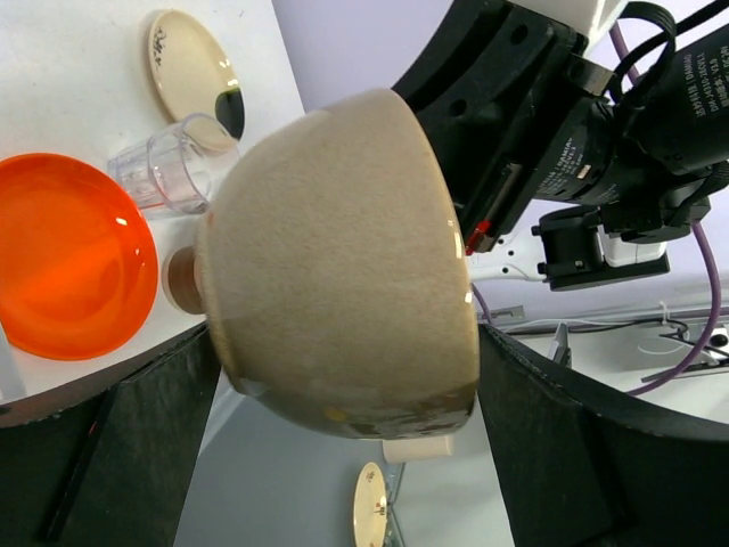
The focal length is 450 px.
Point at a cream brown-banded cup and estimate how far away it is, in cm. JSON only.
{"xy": [325, 272], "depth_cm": 10.4}
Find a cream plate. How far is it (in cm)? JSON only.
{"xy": [370, 495], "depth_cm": 76.9}
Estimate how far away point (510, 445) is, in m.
0.109
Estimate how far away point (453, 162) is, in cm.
19.1
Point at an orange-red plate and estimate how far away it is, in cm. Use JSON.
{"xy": [76, 244], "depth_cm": 33.7}
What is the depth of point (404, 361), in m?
0.106
